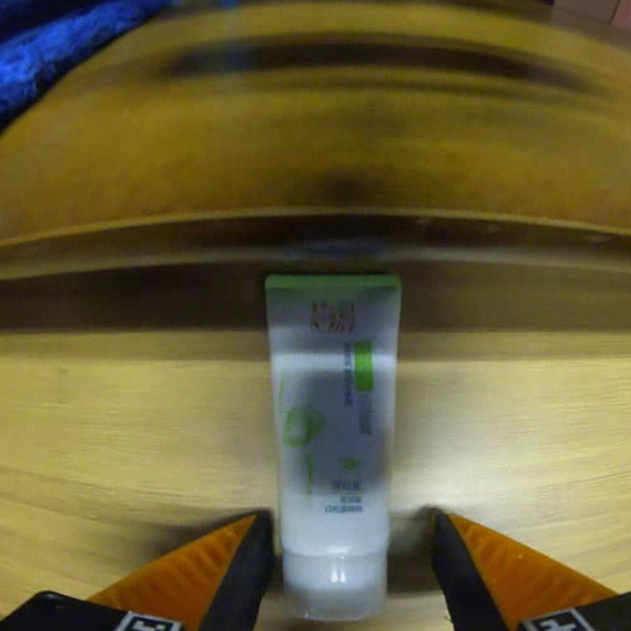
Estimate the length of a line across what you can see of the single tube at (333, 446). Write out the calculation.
Physical size: about 3.8 cm
Edge pixels: (278, 446), (390, 446)
Size in the image = 390 - 278 = 112 px
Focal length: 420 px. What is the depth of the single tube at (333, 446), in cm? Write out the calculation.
Depth = focal length * physical size / size in the image = 420 * 3.8 / 112 = 14.2 cm
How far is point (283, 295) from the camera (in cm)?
14.1
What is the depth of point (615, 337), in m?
0.170
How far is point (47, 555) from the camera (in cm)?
13.8
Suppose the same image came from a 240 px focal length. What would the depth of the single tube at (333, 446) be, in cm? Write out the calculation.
Depth = focal length * physical size / size in the image = 240 * 3.8 / 112 = 8.1 cm
